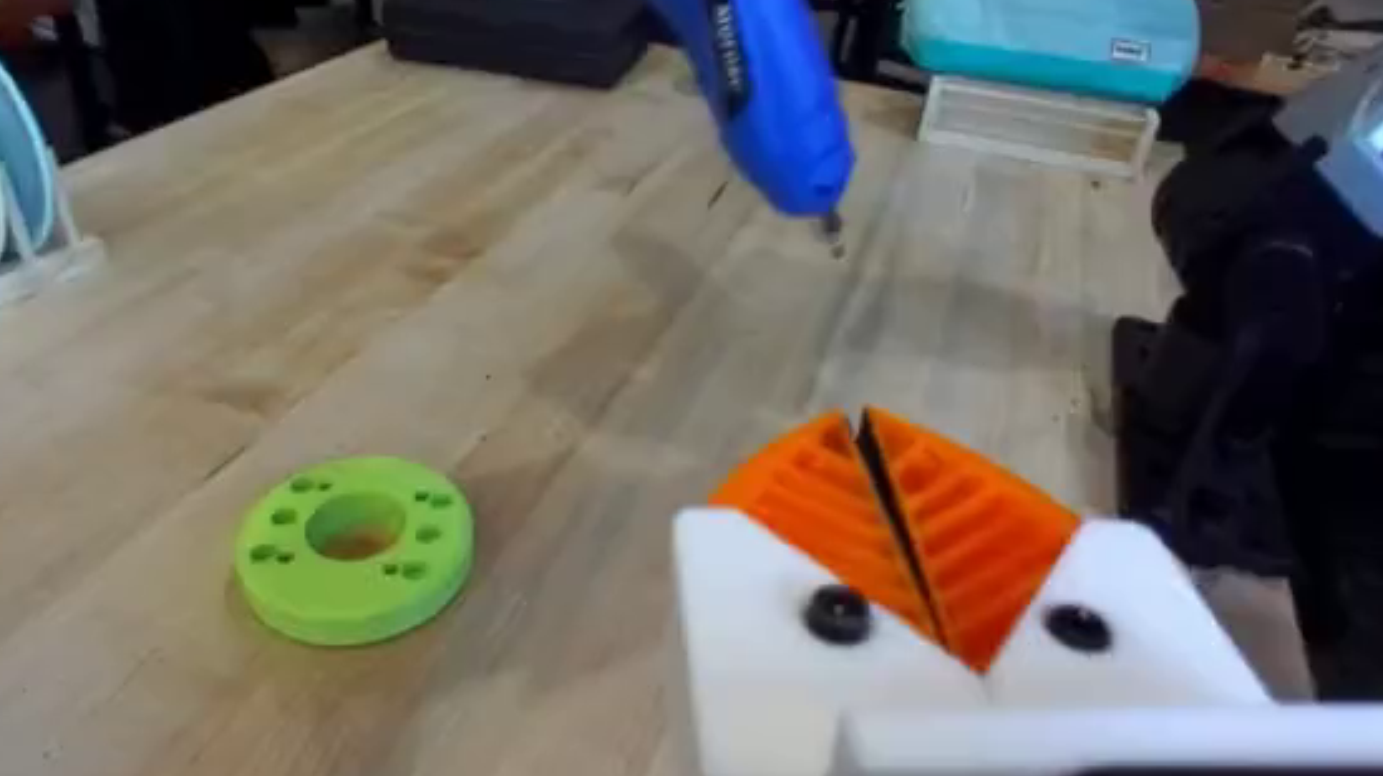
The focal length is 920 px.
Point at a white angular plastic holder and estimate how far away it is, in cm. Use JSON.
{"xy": [1059, 129], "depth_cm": 78.7}
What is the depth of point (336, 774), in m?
0.300
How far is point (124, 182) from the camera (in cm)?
63.8
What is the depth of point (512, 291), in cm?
55.8
